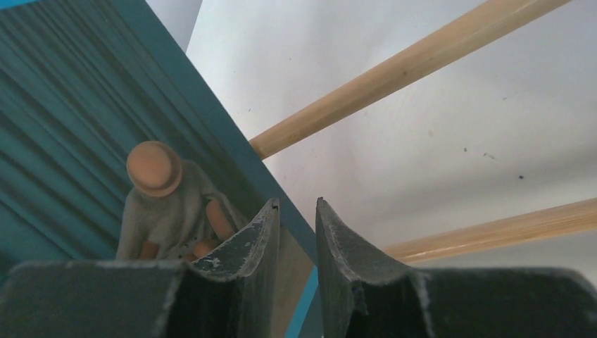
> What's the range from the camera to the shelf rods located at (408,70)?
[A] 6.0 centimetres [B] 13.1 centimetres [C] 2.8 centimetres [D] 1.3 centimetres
B
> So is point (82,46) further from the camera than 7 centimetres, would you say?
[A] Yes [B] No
A
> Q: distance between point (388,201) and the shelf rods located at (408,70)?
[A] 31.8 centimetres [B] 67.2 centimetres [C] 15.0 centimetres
C
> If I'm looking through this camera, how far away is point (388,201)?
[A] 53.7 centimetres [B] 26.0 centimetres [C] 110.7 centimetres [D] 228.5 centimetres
B
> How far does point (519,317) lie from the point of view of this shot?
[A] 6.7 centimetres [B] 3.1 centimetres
B
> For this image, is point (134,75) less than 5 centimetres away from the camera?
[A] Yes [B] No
B
